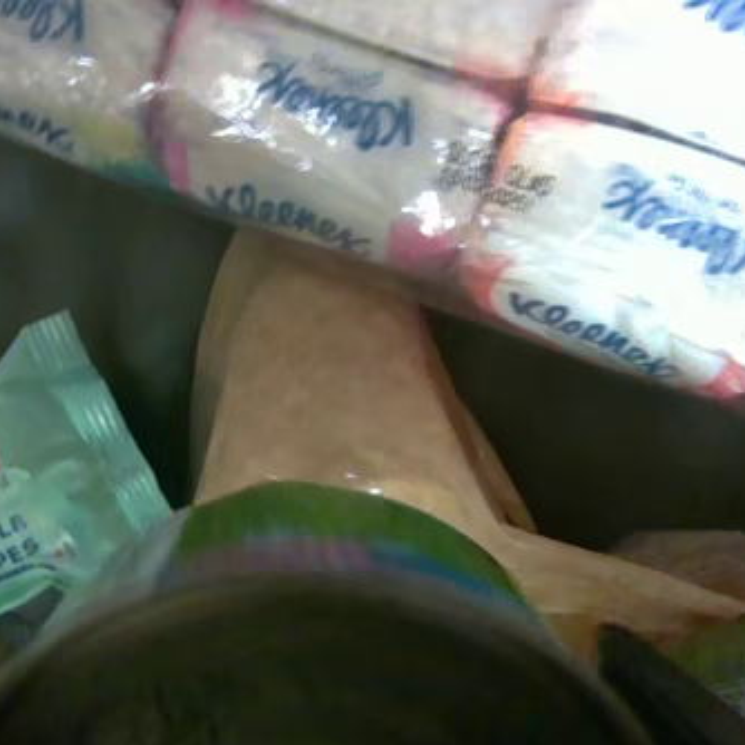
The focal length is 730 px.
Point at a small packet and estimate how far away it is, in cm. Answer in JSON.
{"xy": [656, 257], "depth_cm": 10.4}
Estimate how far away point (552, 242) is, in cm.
10.7
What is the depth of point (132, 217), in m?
0.19
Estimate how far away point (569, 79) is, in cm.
10.1
